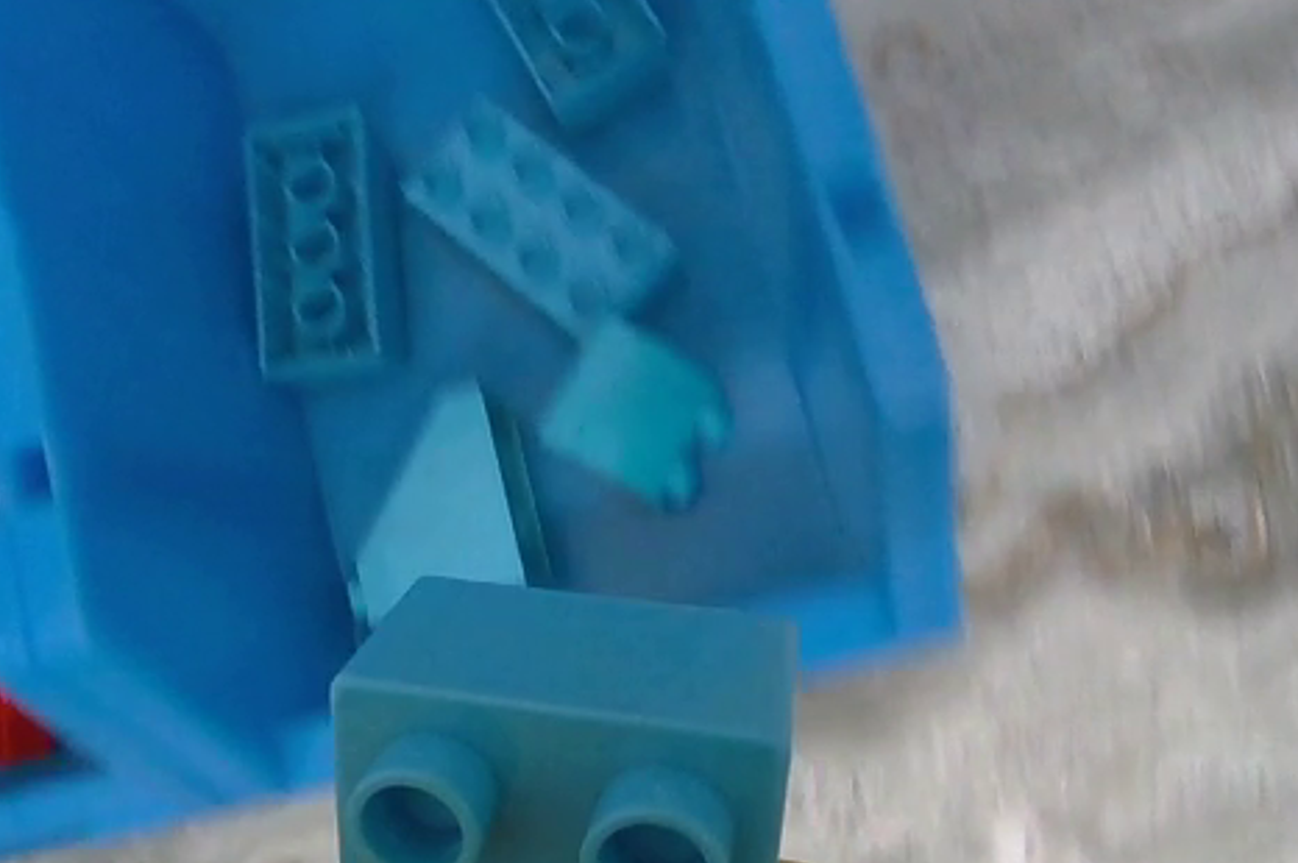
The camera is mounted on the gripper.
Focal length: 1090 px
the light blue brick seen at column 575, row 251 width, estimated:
0.032 m.
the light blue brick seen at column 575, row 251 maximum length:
0.066 m.
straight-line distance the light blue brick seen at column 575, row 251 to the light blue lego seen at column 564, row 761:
0.204 m.
